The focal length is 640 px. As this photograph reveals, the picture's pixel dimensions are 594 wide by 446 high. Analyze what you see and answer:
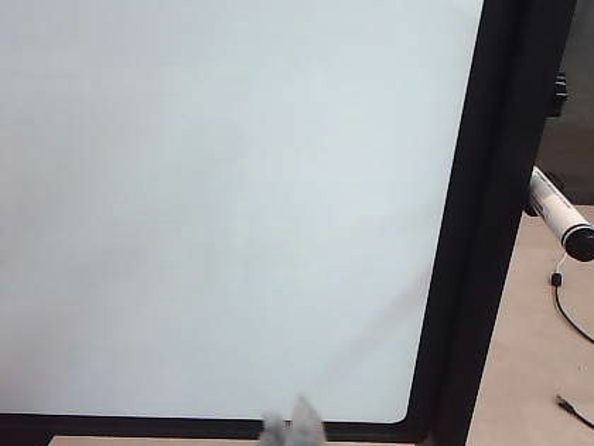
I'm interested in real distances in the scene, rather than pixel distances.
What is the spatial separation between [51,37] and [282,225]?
13.7cm

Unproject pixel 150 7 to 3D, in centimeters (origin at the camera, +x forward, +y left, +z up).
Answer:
(28.1, 6.3, 9.3)

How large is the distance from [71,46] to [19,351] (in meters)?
0.18

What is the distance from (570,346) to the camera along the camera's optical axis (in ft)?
5.00

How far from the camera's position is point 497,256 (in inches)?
12.88

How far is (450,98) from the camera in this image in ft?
0.98

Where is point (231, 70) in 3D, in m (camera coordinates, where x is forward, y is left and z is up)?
(0.294, 0.030, 0.070)

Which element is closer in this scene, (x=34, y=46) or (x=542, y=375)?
(x=34, y=46)

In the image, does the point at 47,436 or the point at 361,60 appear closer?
the point at 361,60

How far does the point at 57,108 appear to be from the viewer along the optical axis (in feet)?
1.00

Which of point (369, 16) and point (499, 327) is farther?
point (499, 327)

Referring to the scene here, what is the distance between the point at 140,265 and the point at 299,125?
11.5 centimetres

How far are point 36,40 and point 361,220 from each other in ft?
0.57

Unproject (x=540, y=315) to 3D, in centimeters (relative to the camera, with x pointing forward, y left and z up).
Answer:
(162.7, -62.6, -23.7)

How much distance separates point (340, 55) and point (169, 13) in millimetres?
77

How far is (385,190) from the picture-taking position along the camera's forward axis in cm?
32.4

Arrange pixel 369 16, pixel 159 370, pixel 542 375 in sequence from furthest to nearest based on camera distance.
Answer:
pixel 542 375 > pixel 159 370 > pixel 369 16

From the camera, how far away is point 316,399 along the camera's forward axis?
394mm

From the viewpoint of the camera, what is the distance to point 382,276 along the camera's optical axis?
35.0 cm

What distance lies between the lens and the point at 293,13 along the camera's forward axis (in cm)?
28.1

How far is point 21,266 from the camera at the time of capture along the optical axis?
1.148 ft

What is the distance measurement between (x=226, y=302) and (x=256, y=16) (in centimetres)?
15.7

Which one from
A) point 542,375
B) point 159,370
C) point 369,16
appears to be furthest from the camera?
point 542,375
